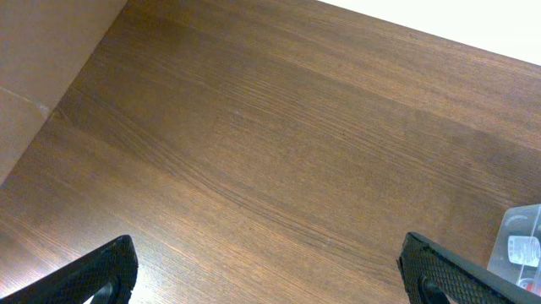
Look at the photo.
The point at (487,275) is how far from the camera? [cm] Its depth is about 6.5 cm.
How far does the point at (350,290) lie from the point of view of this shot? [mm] It's 392 mm away.
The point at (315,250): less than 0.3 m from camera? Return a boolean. False
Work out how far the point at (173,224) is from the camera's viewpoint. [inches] About 17.7 in.
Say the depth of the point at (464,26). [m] 0.443 m.
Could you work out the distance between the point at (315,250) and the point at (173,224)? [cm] Looks like 23.1 cm.
